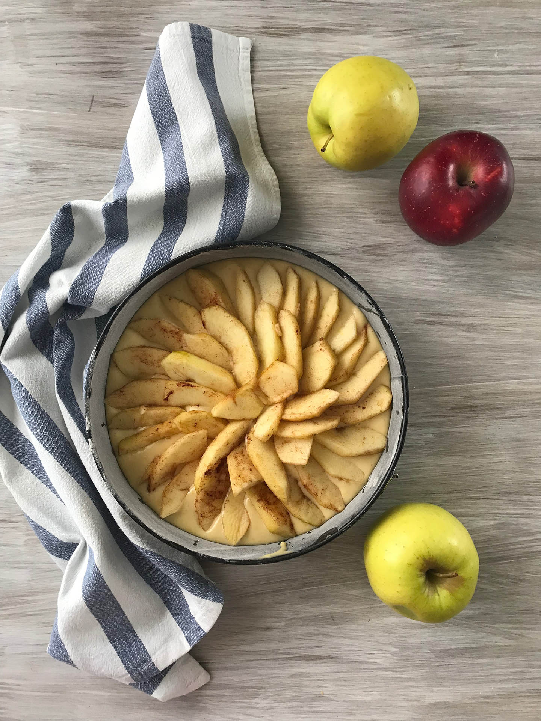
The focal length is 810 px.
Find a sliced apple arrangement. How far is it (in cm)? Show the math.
Pixel: (250, 401)
Endpoints: (112, 364), (384, 435)
Span in pixels = sqrt((384 - 112)^2 + (435 - 364)^2) = 281 px
True span: about 19.1 cm
Depth = focal length * true span / span in pixels = 810 * 19.1 / 281 = 55.1 cm
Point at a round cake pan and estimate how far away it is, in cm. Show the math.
Pixel: (134, 498)
Endpoints: (99, 470), (394, 338)
Span in pixels = sqrt((394 - 99)^2 + (470 - 338)^2) = 323 px
True span: about 21.7 cm
Depth = focal length * true span / span in pixels = 810 * 21.7 / 323 = 54.4 cm
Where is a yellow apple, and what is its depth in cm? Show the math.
Pixel: (422, 562)
Endpoints: (387, 512), (457, 613)
Span in pixels = sqrt((457 - 387)^2 + (613 - 512)^2) = 123 px
True span: about 8.3 cm
Depth = focal length * true span / span in pixels = 810 * 8.3 / 123 = 54.7 cm
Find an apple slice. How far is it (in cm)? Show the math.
Pixel: (182, 340)
Endpoints: (131, 322), (230, 358)
Span in pixels = sqrt((230 - 131)^2 + (358 - 322)^2) = 105 px
True span: about 7.2 cm
Depth = focal length * true span / span in pixels = 810 * 7.2 / 105 = 55.5 cm
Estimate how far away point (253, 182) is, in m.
0.573
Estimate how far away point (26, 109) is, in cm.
59.8
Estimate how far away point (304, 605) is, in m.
0.600
